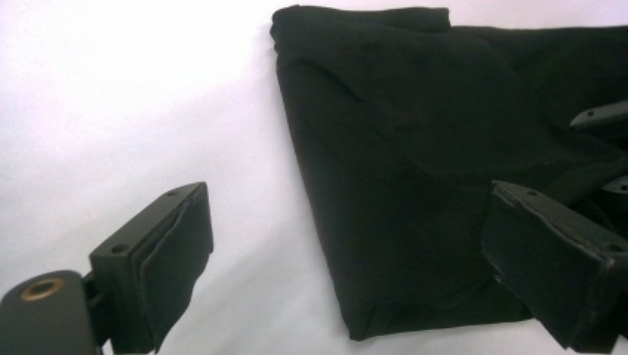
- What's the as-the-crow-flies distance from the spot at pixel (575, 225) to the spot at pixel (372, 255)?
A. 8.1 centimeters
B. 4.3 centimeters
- A
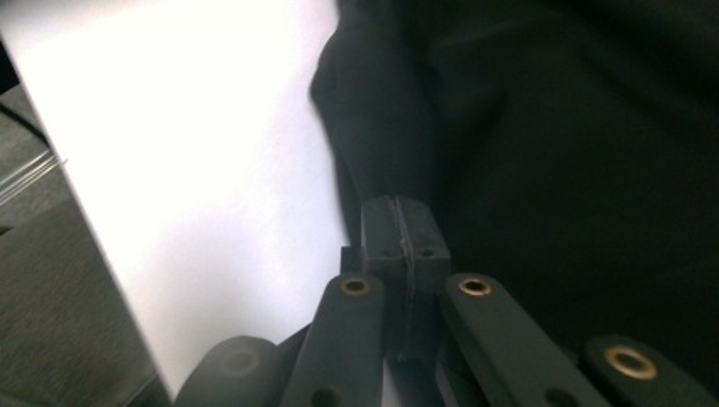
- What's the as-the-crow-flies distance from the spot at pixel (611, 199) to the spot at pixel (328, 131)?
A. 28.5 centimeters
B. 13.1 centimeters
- B
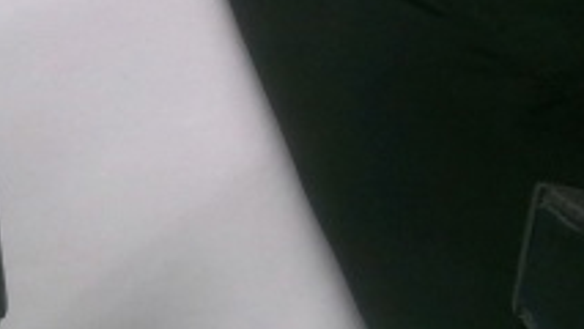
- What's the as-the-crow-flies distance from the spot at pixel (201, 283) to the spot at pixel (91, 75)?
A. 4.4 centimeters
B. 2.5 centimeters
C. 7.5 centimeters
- C
